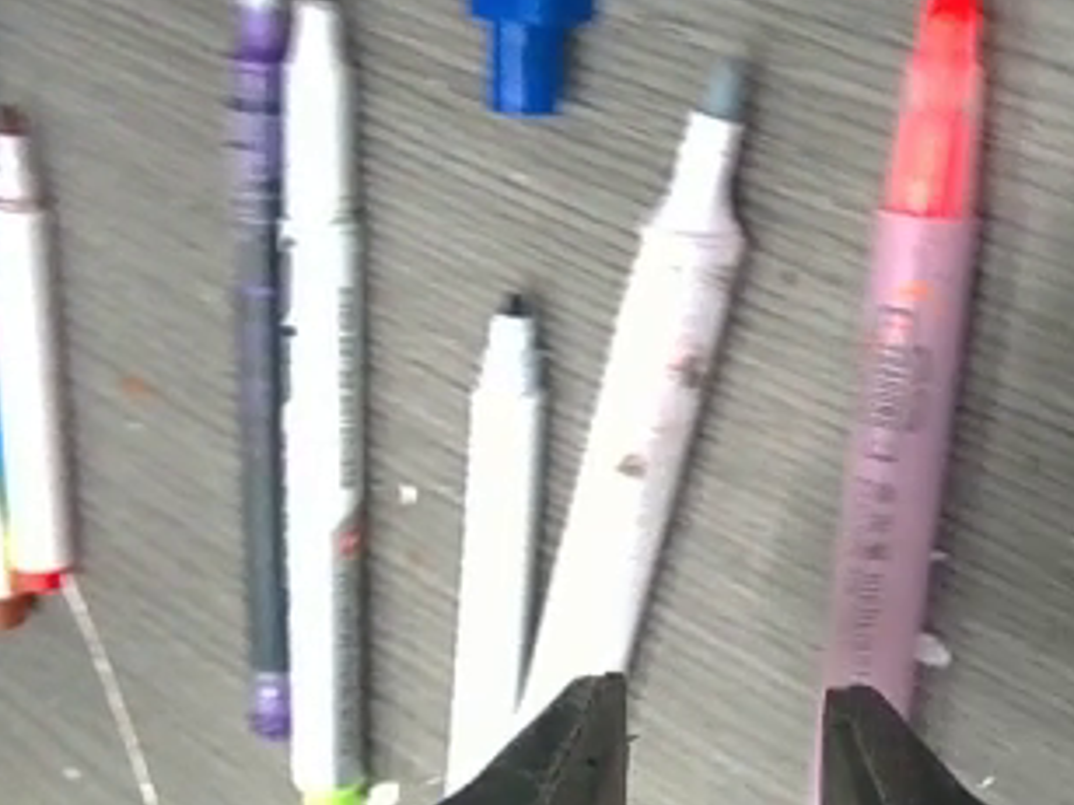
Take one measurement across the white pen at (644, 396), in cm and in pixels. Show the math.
Actual size ≈ 1.2 cm
Endpoints: (602, 385), (697, 411)
Size in pixels = √((697 − 602)² + (411 − 385)²) = 98 px
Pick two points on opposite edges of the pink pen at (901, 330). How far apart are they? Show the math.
Actual size ≈ 1.1 cm
Endpoints: (864, 326), (965, 338)
Size in pixels = √((965 − 864)² + (338 − 326)²) = 102 px
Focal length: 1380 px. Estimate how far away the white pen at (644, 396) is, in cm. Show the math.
Distance = focal length × actual size ÷ size in pixels = 1380 × 1.2 ÷ 98 = 16.9 cm
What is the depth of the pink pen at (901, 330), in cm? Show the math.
Distance = focal length × actual size ÷ size in pixels = 1380 × 1.1 ÷ 102 = 14.9 cm
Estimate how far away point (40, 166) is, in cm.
23.3
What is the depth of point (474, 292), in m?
0.191
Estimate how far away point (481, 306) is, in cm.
19.2
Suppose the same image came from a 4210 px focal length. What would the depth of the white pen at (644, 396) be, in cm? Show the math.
Distance = focal length × actual size ÷ size in pixels = 4210 × 1.2 ÷ 98 = 51.6 cm
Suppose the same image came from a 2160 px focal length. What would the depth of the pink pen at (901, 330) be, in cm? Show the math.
Distance = focal length × actual size ÷ size in pixels = 2160 × 1.1 ÷ 102 = 23.3 cm
